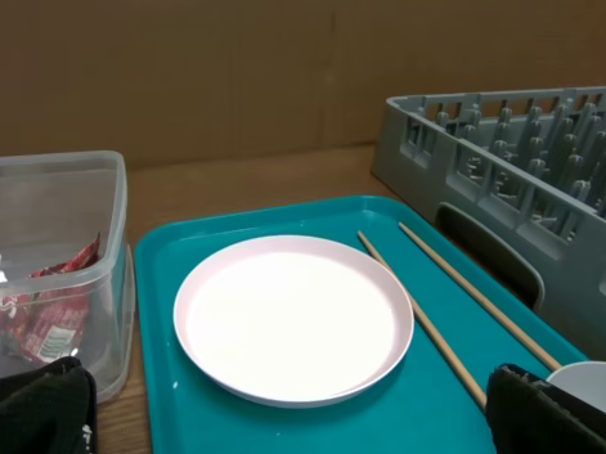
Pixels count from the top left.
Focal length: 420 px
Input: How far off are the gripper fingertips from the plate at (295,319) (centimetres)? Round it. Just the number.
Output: 25
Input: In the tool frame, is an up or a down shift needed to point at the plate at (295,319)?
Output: down
